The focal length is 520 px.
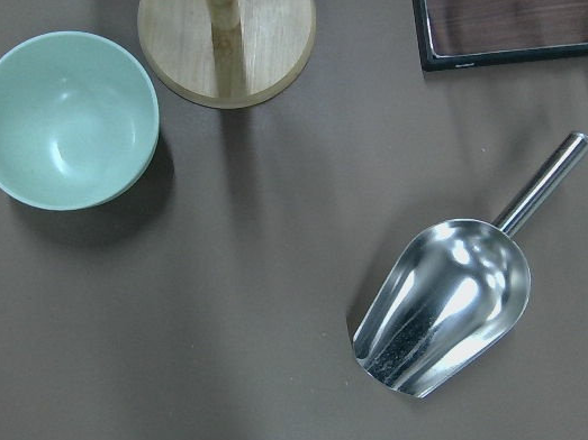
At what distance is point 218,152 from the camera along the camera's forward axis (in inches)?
17.06

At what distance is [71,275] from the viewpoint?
416 mm

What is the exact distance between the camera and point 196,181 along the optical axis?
1.410 ft

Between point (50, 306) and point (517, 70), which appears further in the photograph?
point (517, 70)

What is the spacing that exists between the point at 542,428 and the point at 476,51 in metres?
0.314

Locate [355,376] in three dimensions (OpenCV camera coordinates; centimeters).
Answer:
(4.9, 12.6, 41.4)

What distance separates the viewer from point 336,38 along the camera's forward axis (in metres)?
0.449

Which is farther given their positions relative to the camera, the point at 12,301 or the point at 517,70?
the point at 517,70

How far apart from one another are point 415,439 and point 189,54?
14.25 inches

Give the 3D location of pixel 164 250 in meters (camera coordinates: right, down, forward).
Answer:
(-0.105, 0.025, 0.422)

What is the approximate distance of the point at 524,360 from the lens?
42.0cm

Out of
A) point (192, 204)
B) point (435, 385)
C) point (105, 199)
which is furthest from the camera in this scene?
point (192, 204)

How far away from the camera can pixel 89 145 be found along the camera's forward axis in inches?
16.61

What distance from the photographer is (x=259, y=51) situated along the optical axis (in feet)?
1.428

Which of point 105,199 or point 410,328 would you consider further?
point 410,328

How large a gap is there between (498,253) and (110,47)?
32.8 cm

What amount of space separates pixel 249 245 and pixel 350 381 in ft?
0.447

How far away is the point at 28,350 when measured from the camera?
1.337ft

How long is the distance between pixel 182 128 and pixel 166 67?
5.1cm

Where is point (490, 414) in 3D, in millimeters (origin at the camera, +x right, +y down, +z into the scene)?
(157, 156, 414)

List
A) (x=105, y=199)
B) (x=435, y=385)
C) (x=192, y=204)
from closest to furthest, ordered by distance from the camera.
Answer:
(x=105, y=199)
(x=435, y=385)
(x=192, y=204)

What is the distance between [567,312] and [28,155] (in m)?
0.449

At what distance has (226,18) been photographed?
0.414 meters
